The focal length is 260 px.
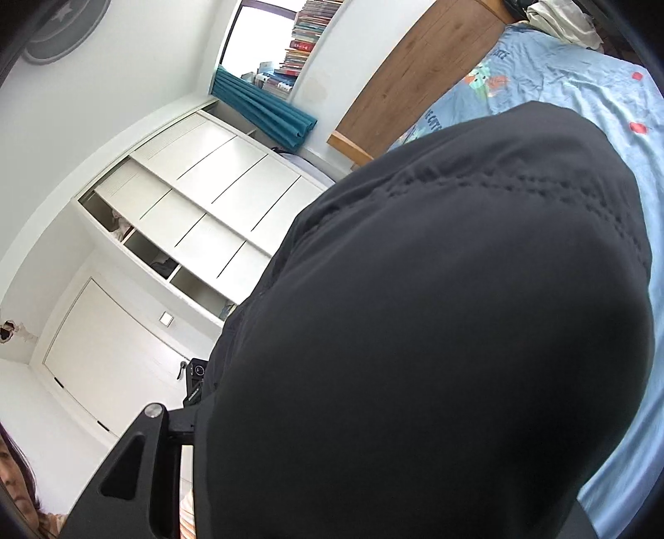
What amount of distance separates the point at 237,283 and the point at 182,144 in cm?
108.0

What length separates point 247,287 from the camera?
4.228 ft

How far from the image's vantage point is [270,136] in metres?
1.723

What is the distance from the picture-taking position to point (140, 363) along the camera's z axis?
4.277ft

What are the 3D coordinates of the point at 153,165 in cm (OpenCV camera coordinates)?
(-109.6, -71.4, 120.3)

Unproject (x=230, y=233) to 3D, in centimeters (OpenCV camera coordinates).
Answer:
(-54.9, -26.0, 134.6)

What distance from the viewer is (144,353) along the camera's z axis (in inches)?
52.65

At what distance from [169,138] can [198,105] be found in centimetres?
49.0

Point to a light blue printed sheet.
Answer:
[580, 83]

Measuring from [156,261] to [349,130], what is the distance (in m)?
1.446

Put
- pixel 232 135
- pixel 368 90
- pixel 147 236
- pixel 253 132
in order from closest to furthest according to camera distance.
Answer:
pixel 147 236
pixel 368 90
pixel 232 135
pixel 253 132

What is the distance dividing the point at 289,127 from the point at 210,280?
3.840 feet

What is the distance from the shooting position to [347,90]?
130.1 cm

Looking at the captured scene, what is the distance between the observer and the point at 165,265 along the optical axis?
3.756ft

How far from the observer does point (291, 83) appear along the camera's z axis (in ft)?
4.534

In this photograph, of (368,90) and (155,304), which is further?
(155,304)

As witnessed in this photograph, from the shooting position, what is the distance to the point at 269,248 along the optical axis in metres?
1.396

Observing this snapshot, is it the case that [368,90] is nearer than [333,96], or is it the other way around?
[368,90]
